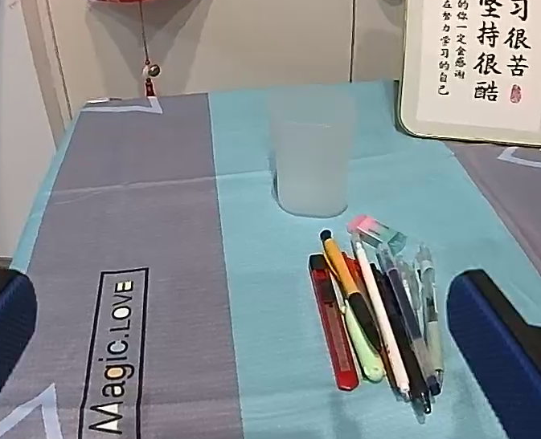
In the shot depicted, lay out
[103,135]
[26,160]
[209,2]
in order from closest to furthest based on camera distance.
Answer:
[103,135] < [209,2] < [26,160]

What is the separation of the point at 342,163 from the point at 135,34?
52.8 centimetres

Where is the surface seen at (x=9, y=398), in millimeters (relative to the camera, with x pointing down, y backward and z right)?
(129, -286, -172)

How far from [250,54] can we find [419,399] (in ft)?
2.18

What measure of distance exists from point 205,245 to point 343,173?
130mm

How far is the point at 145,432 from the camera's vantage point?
27.7 cm

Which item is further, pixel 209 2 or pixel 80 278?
pixel 209 2

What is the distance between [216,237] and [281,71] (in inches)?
19.69

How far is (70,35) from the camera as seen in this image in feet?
2.45

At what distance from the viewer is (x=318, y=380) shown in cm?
31.0

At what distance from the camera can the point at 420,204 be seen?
0.44m

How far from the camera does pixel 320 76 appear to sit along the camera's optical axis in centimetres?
84.3

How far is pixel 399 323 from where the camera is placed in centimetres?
33.0

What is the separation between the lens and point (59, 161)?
501mm

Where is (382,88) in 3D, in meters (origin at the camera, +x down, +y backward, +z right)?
(-0.169, -0.622, 0.149)

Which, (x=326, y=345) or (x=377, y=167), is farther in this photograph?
(x=377, y=167)

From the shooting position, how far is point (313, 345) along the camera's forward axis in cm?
33.1

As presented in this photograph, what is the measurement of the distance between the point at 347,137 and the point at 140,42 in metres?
0.53

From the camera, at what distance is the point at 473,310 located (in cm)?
10.2

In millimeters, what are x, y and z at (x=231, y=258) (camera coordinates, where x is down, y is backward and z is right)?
(32, -397, -31)

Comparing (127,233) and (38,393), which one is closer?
(38,393)

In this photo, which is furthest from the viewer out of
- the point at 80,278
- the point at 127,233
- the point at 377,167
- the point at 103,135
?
the point at 103,135

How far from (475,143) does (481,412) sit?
0.33 metres
